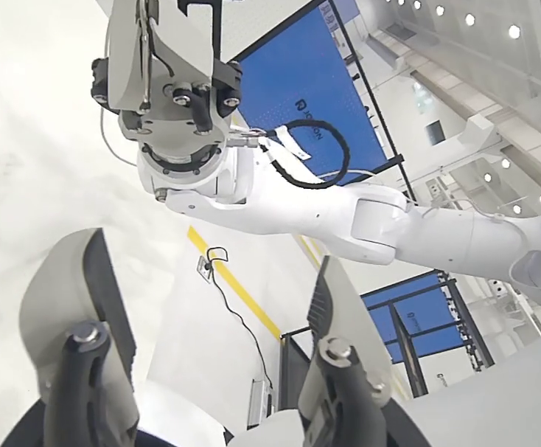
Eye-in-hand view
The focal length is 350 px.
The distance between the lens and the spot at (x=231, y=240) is 2.4 m.
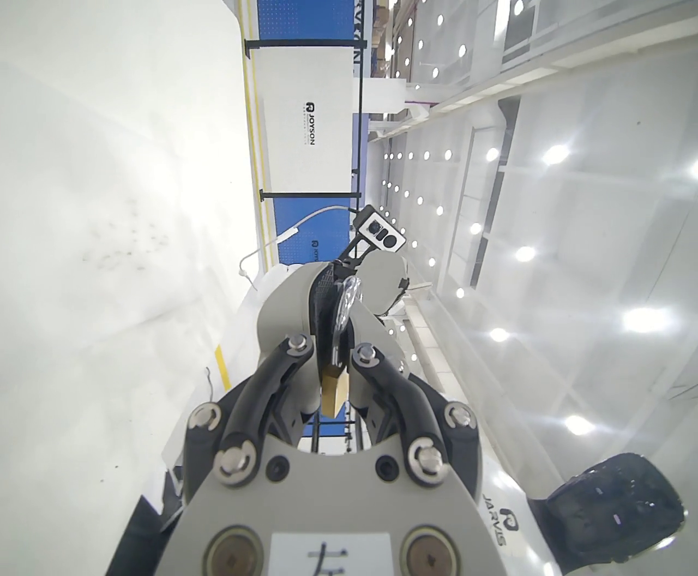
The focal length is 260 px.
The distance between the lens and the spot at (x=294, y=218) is 2.9 m.
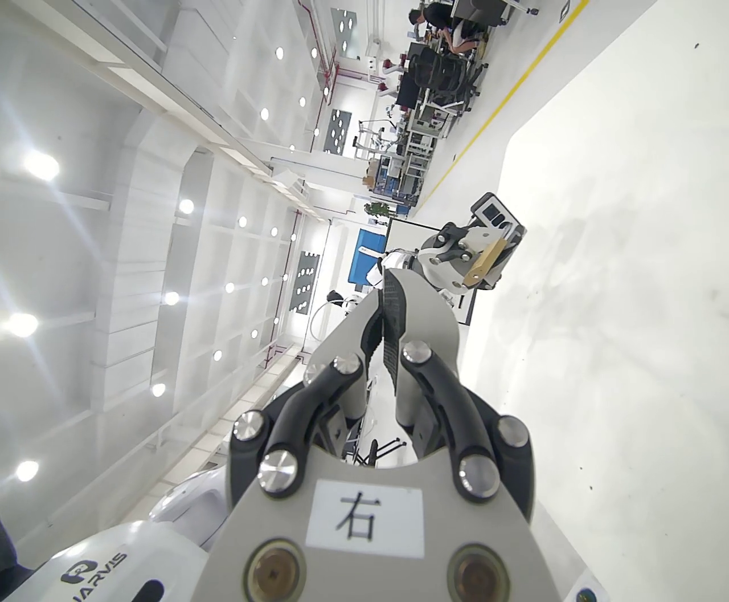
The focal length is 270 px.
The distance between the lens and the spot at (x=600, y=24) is 1.4 m.
